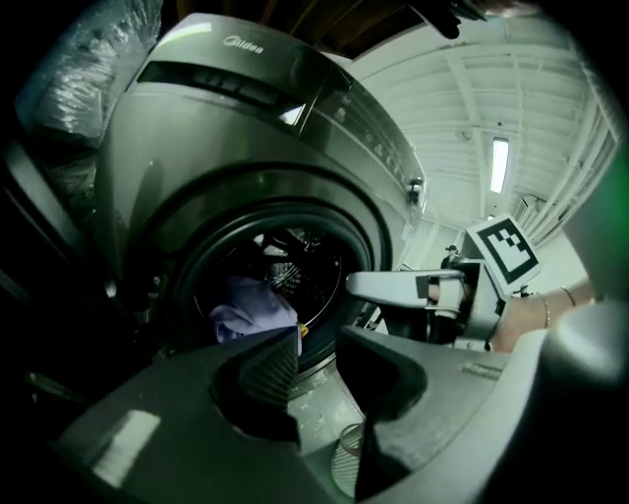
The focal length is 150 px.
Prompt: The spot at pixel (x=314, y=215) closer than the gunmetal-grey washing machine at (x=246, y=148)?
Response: No.

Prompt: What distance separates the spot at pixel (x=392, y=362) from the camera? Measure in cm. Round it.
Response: 5 centimetres.

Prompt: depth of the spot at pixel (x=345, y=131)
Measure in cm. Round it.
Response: 14 centimetres.

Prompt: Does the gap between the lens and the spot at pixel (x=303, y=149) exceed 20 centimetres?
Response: No.

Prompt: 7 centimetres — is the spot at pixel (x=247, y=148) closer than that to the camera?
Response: No.

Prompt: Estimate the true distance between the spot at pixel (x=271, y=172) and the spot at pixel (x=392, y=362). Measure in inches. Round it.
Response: 6 inches.

